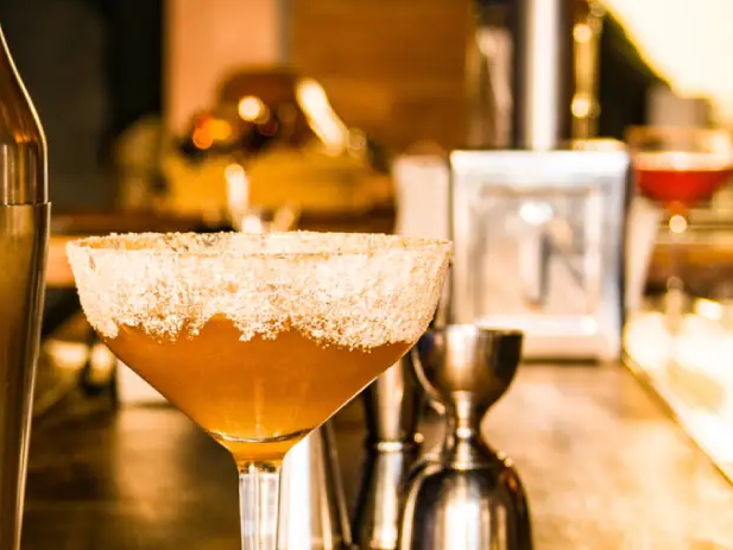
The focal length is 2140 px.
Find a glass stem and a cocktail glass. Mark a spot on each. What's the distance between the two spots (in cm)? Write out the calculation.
Glass stem: at (676, 266), depth ≈ 158.8 cm
Cocktail glass: at (259, 330), depth ≈ 60.6 cm
Difference across the image ≈ 36.9 cm
Depth difference = 158.8 - 60.6 = 98.2 cm
Straight-line distance = √(difference across the image² + depth difference²) = √(36.9² + 98.2²) = 104.9 cm
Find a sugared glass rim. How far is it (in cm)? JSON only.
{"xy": [256, 246], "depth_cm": 69.4}
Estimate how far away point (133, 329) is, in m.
0.63
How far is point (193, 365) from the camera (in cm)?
62.4
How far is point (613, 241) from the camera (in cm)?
131.0
